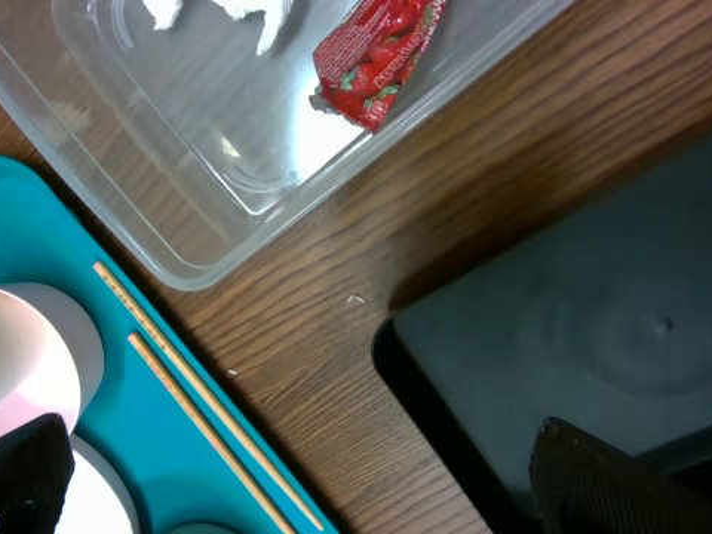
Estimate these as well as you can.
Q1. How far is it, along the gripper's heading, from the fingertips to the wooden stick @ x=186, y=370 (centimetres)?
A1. ~19 cm

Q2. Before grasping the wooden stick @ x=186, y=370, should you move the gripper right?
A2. No

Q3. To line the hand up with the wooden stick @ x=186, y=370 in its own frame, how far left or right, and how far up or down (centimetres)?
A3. 8 cm to the left, 13 cm down

